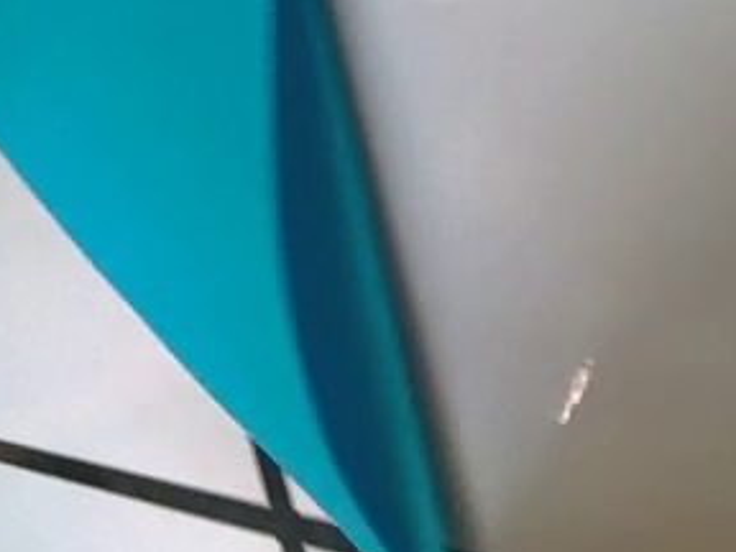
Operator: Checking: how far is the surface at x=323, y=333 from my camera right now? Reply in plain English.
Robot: Its depth is about 8.6 cm.
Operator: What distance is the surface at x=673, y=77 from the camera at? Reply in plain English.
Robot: Around 6.1 cm.
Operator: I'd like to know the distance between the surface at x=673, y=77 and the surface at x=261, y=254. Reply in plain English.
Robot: I get 4.1 cm.
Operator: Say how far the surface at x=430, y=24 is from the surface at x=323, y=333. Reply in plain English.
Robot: About 2.8 cm.
